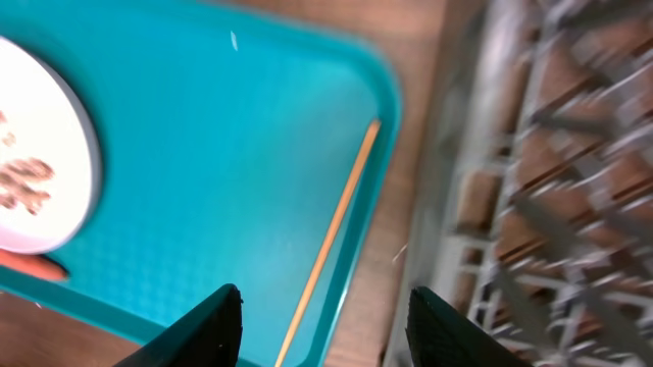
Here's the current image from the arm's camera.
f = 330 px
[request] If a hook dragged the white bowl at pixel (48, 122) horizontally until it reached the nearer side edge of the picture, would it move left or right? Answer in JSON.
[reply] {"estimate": "left"}
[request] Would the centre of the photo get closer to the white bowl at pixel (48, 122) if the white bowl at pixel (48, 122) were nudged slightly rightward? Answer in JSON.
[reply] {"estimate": "yes"}
